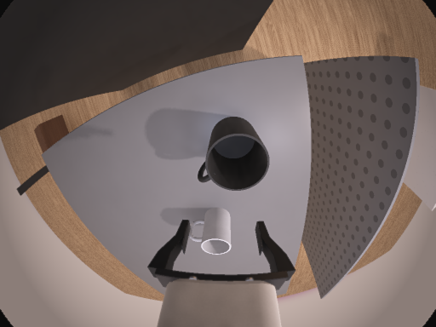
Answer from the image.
Input: What is the depth value of the mug at 235,156? No need to be exact. Tell me briefly.
Output: Depth: 34 cm.
Input: At what distance from the camera does pixel 157,243 appear? No need to be exact. Tell me briefly.
Output: Close to 51 cm.
Input: Need depth of pixel 109,21 from the camera. No need to be exact. Tell me briefly.
Output: Close to 17 cm.
Input: 60 cm — is pixel 307,113 closer than that to the camera?
Output: Yes.
Input: How far off is pixel 349,105 from whoever took this picture? No need to be exact. Tell me briefly.
Output: Around 39 cm.
Input: How far from the camera would you say pixel 238,130 is? No need to be exact. Tell me briefly.
Output: Roughly 22 cm from the viewpoint.
Input: Please give distance of pixel 179,134 from the mug at 235,156. No need to be exact. Tell me briefly.
Output: approx 12 cm
Input: Depth to pixel 179,134, please. No need to be exact. Tell me briefly.
Output: That's 32 cm.
